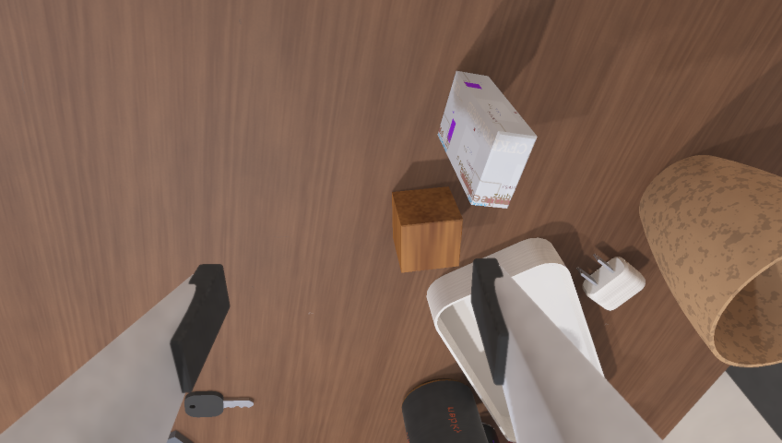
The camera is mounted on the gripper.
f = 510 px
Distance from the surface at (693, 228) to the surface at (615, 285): 7.7 cm
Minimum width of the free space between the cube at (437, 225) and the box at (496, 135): 2.8 cm
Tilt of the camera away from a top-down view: 38°
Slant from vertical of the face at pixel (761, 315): 7°
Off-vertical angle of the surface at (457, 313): 90°
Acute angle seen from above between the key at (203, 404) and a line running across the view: 9°
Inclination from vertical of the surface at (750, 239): 4°
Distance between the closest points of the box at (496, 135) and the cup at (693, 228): 10.0 cm
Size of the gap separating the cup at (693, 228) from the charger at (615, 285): 1.8 cm
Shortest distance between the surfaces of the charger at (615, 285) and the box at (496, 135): 11.7 cm
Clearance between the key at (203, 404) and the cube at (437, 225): 16.0 cm
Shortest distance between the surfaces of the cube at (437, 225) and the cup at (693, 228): 10.3 cm
